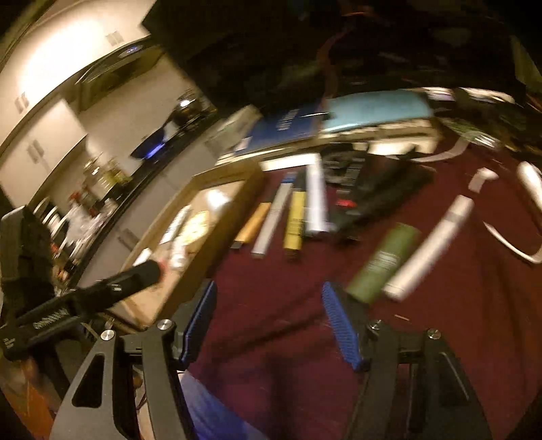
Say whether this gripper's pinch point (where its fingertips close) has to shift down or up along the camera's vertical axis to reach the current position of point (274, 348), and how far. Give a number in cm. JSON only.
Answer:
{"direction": "down", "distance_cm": 6.2}

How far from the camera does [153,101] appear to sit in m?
1.238

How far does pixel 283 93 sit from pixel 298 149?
0.163 metres

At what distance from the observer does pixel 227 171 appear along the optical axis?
0.386 meters

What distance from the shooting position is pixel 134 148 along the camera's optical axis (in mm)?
1182

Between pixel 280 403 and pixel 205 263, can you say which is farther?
pixel 205 263

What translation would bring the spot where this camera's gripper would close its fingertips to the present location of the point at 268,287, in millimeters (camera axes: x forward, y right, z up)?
(67, -3, -21)

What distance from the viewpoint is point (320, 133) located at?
30.4cm

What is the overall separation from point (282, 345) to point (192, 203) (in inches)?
14.48

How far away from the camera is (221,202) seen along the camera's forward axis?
30.0 centimetres

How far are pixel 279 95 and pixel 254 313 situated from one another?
41.9 cm

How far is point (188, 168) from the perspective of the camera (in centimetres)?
118.5

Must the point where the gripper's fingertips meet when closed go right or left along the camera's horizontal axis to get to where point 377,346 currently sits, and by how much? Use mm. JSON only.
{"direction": "right", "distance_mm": 37}

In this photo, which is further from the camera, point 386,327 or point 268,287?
point 268,287

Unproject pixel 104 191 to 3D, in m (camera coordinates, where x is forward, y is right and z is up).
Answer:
(0.916, -0.961, 0.211)

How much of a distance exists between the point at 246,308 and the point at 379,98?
1.208 feet

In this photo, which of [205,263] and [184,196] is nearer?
[205,263]

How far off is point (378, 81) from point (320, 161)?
219 millimetres

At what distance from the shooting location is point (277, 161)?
14.07 inches

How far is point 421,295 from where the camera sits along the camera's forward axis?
0.120 meters

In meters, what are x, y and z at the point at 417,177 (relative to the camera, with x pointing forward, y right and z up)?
(0.176, 0.155, 0.053)

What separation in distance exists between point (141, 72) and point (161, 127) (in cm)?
68.8

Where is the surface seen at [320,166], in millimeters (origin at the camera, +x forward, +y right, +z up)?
(268, 67, 83)

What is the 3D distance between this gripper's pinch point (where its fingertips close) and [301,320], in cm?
5.5

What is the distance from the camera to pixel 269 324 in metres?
0.169

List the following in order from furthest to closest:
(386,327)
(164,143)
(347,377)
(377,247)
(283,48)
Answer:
(164,143) → (283,48) → (377,247) → (347,377) → (386,327)

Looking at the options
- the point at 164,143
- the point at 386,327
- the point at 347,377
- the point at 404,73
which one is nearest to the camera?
the point at 386,327
